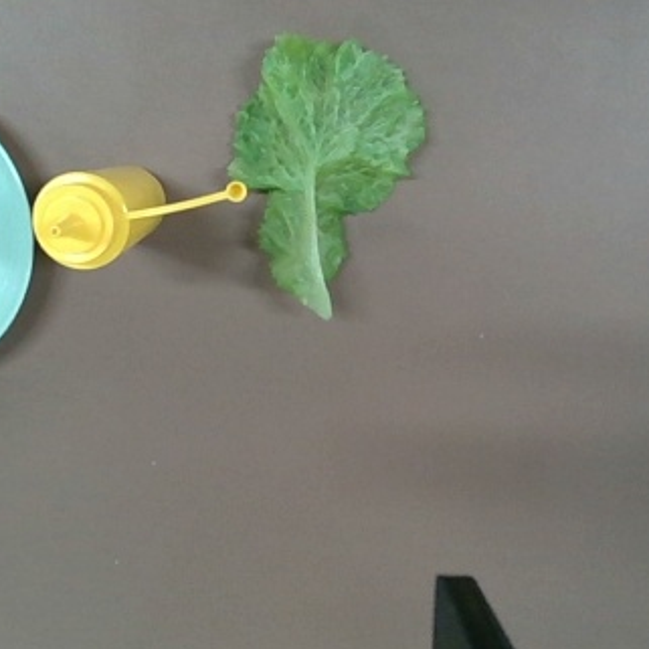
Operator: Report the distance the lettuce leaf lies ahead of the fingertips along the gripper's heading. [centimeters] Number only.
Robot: 33.9
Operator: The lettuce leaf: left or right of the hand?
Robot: right
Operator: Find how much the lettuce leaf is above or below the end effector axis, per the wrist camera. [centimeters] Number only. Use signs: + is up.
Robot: 13.7
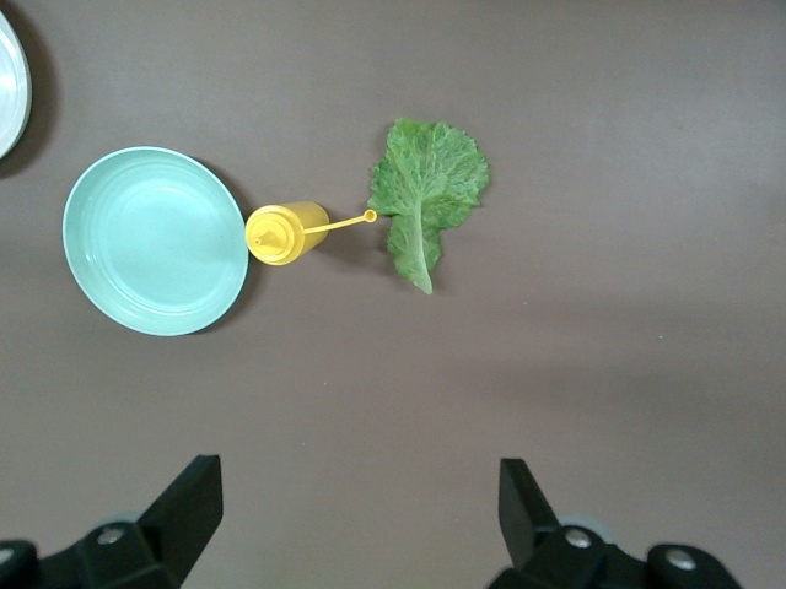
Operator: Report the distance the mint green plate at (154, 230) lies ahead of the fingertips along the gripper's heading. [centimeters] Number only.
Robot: 36.3
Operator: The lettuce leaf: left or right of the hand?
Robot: right
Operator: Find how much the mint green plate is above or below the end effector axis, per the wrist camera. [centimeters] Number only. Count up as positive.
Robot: 9.1
